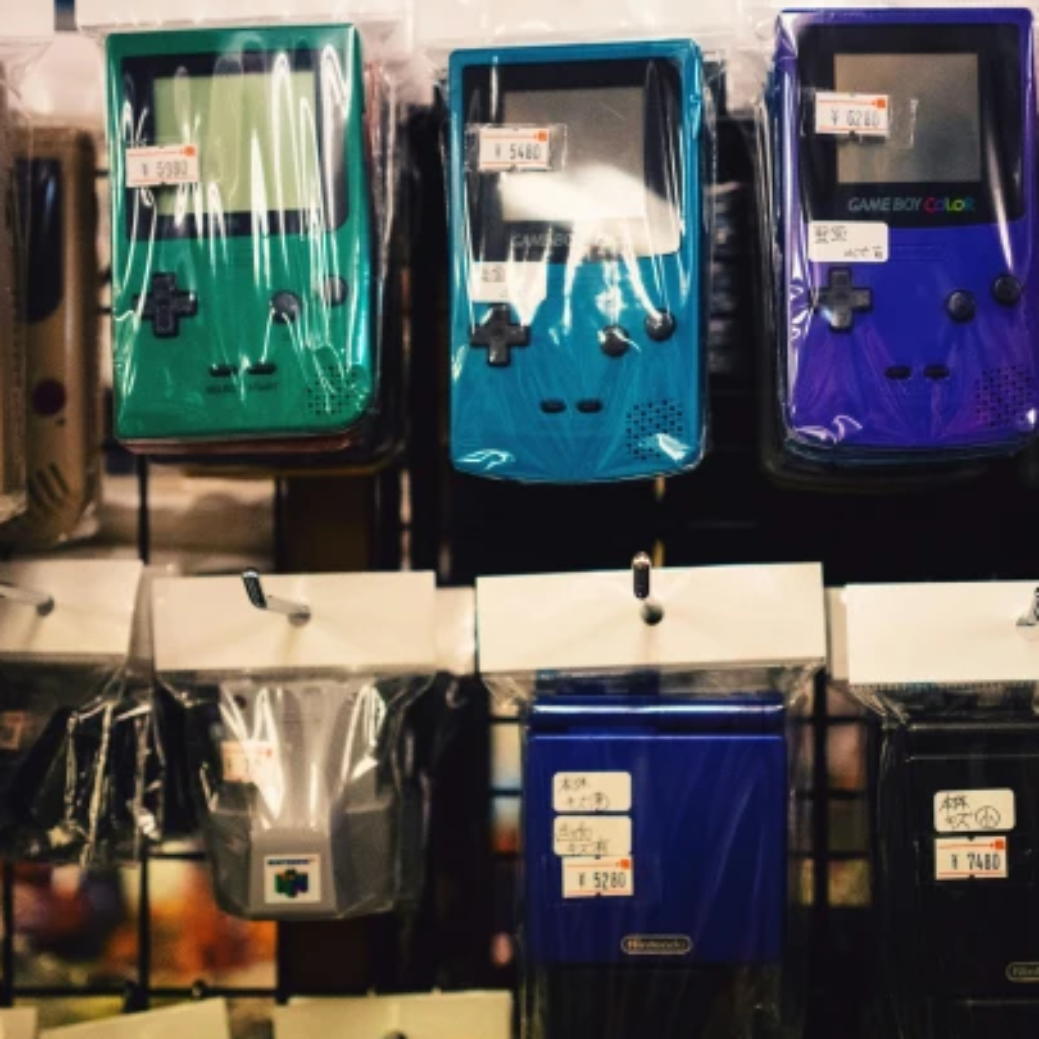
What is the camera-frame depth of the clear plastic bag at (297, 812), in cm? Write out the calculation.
Edge pixels: (160, 692), (429, 692)
Real size across the line of sight ≈ 8.1 cm
Apparent size = 429 − 160 = 269 px
Focal length ≈ 1280 px
Depth = focal length × real size / apparent size = 1280 × 8.1 / 269 = 38.5 cm
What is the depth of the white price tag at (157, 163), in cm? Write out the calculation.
Edge pixels: (123, 168), (199, 164)
Real size across the line of sight ≈ 2.2 cm
Apparent size = √((199 − 123)² + (168 − 164)²) = 76 px
Depth = focal length × real size / apparent size = 1280 × 2.2 / 76 = 37.1 cm
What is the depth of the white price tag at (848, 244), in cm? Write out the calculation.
Edge pixels: (807, 242), (889, 242)
Real size across the line of sight ≈ 2.4 cm
Apparent size = 889 − 807 = 82 px
Depth = focal length × real size / apparent size = 1280 × 2.4 / 82 = 37.5 cm
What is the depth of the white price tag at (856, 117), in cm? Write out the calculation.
Edge pixels: (814, 113), (890, 115)
Real size across the line of sight ≈ 2.2 cm
Apparent size = √((890 − 814)² + (115 − 113)²) = 76 px
Depth = focal length × real size / apparent size = 1280 × 2.2 / 76 = 37.1 cm
